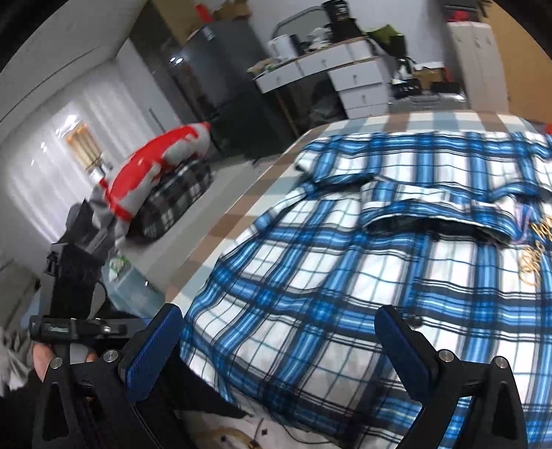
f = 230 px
**Question:** What's the camera's distance to the spot at pixel (x=268, y=107)?
**Answer:** The camera is 1.84 m from the spot at pixel (x=268, y=107).

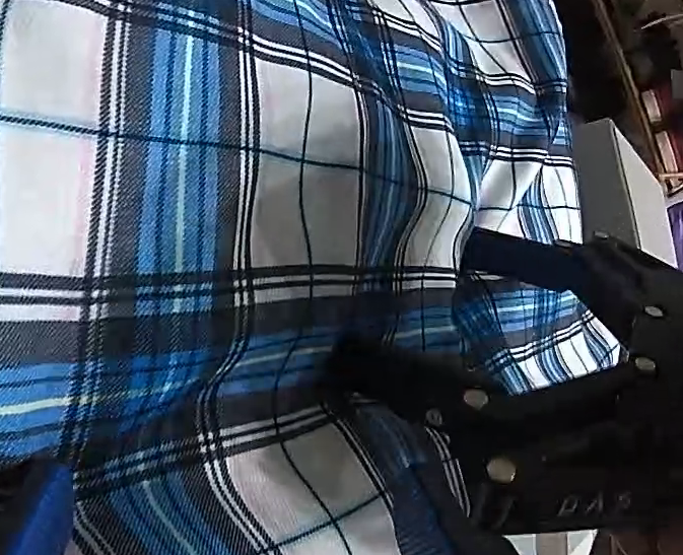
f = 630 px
**Question:** What's the camera's distance to the spot at pixel (x=568, y=438)?
**Answer:** The camera is 0.15 m from the spot at pixel (x=568, y=438).

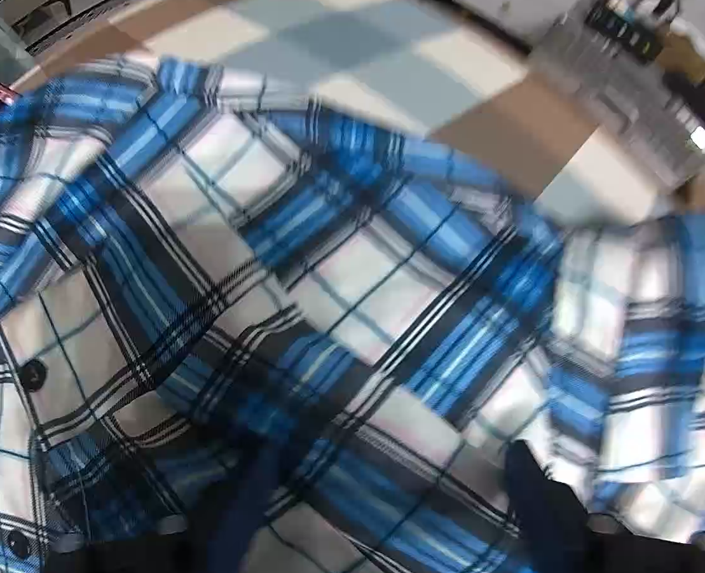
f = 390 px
**Question:** What's the camera's distance to the spot at pixel (x=253, y=488)?
**Answer:** The camera is 0.09 m from the spot at pixel (x=253, y=488).

